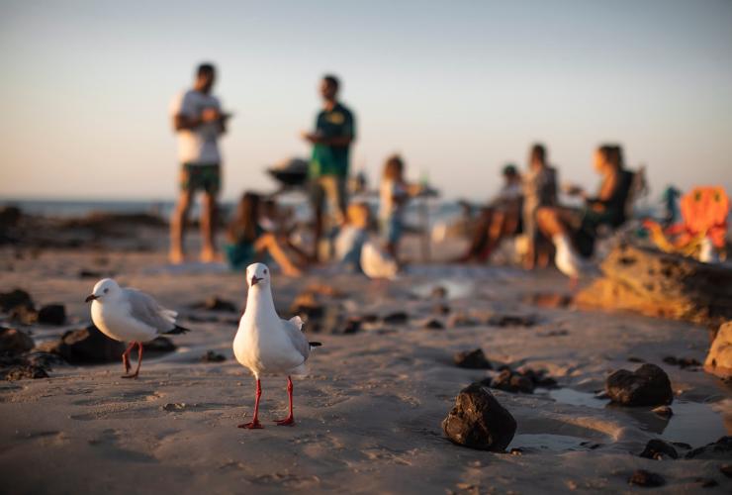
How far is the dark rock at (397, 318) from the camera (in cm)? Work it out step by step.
Edge pixels: (381, 318), (409, 317)
Real span ≈ 31.0 cm
Apparent span = √((409 - 381)² + (318 - 317)²) = 28 px
Focal length ≈ 670 px
Depth = focal length · real span / apparent span = 670 · 31.0 / 28 = 741.8 cm
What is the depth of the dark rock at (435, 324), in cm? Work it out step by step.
Edge pixels: (423, 325), (444, 326)
Real span ≈ 22.1 cm
Apparent span = √((444 - 423)² + (326 - 325)²) = 21 px
Depth = focal length · real span / apparent span = 670 · 22.1 / 21 = 705.1 cm
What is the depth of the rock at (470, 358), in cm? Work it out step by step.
Edge pixels: (454, 362), (491, 363)
Real span ≈ 30.4 cm
Apparent span = √((491 - 454)² + (363 - 362)²) = 37 px
Depth = focal length · real span / apparent span = 670 · 30.4 / 37 = 550.5 cm
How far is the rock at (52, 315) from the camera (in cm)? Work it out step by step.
Edge pixels: (36, 314), (67, 314)
Real span ≈ 28.7 cm
Apparent span = 67 - 36 = 31 px
Depth = focal length · real span / apparent span = 670 · 28.7 / 31 = 620.3 cm
